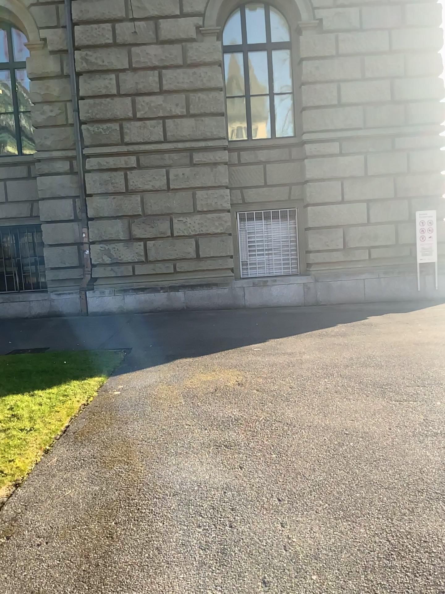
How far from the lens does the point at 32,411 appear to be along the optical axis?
4355 mm

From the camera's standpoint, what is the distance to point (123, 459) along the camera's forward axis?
131 inches

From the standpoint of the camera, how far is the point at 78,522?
2.61m

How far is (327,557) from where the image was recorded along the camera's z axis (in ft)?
7.34

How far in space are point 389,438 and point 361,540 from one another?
123 cm

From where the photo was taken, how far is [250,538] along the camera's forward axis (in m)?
2.40

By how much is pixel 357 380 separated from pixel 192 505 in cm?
263

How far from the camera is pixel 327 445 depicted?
11.1ft

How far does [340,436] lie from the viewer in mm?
3533

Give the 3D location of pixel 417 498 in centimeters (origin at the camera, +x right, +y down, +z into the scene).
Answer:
(106, 113, 267)

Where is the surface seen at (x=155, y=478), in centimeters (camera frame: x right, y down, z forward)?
(-41, 116, 304)

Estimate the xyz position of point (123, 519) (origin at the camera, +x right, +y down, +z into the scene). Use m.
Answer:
(-0.52, 1.21, 2.60)

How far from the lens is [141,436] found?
3.73 m

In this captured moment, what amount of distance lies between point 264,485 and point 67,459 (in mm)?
1391

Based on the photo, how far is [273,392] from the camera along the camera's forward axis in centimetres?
468
